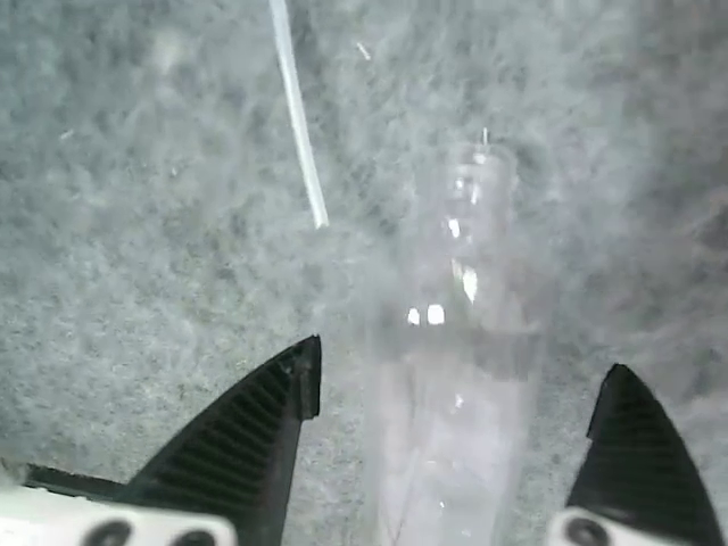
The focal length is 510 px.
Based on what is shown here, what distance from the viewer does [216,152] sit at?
0.13m

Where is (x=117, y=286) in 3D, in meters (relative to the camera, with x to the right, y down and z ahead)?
(-0.076, 0.004, 0.152)

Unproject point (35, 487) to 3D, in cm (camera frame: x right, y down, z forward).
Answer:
(-13.7, 8.6, 20.7)

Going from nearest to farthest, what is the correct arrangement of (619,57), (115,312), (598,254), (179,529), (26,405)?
(179,529) < (619,57) < (598,254) < (115,312) < (26,405)

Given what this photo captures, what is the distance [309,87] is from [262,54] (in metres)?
0.01

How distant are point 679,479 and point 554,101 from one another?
80 mm

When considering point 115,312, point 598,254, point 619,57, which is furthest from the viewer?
point 115,312

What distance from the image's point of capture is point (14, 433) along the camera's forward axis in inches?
7.56

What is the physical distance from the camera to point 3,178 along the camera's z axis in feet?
0.45

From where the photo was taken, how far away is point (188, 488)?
0.08 meters

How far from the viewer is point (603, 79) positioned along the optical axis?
0.11 meters

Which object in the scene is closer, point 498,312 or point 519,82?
point 519,82

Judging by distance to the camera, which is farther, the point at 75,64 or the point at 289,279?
the point at 289,279

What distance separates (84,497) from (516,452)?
17.0 cm

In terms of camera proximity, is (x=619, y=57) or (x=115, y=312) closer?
(x=619, y=57)

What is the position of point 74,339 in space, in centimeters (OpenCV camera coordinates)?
(-9.6, 2.1, 16.5)

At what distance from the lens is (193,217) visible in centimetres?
13.8

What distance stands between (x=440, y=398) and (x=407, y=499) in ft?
0.16

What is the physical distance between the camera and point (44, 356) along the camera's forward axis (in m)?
0.17

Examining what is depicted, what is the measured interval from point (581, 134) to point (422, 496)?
125 mm

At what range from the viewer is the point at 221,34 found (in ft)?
0.37

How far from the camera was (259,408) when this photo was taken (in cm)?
10.4

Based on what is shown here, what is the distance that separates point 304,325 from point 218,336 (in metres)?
0.03
